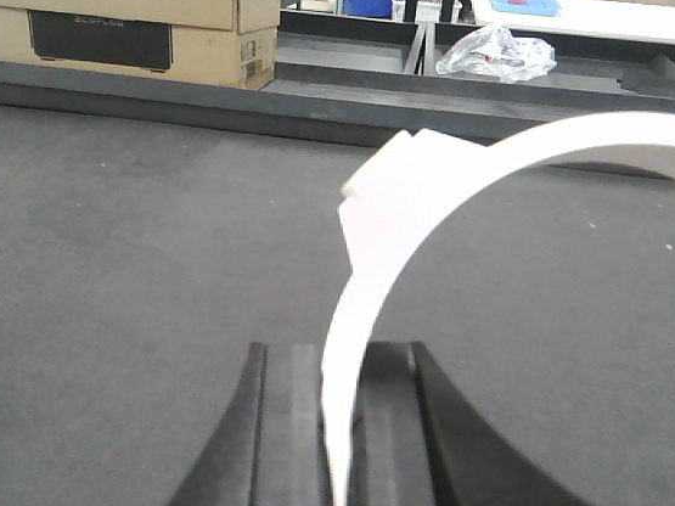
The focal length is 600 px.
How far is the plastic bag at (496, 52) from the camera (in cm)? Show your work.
Actual size ~ 27.6 cm
Edges: (451, 47), (554, 59)
Size in the image = sqrt((554 - 451)**2 + (59 - 47)**2) = 104 px
Depth = focal length * actual size / size in the image = 600 * 27.6 / 104 = 159.2 cm
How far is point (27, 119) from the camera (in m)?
1.04
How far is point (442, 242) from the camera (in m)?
0.76
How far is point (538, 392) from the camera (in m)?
0.55
